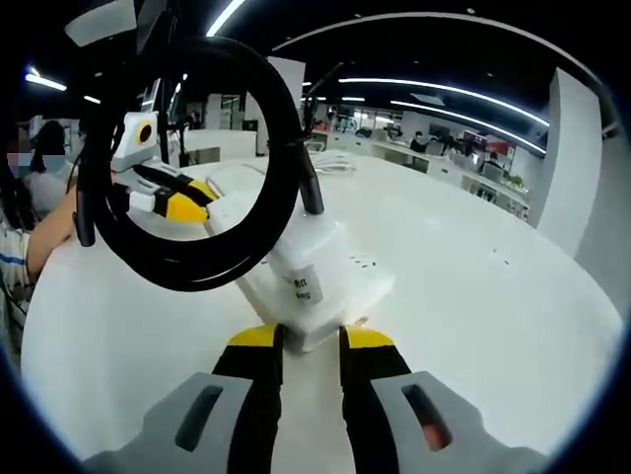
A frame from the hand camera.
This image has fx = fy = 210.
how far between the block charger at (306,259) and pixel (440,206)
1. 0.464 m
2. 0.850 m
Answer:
1.
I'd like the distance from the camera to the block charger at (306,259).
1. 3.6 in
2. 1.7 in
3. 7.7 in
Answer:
1.
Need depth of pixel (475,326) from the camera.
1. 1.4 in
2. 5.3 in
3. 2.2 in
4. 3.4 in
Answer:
2.
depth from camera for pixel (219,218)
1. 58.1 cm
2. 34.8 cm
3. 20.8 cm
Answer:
3.
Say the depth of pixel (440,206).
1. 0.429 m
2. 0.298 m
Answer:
1.
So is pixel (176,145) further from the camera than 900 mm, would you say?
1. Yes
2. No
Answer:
1.
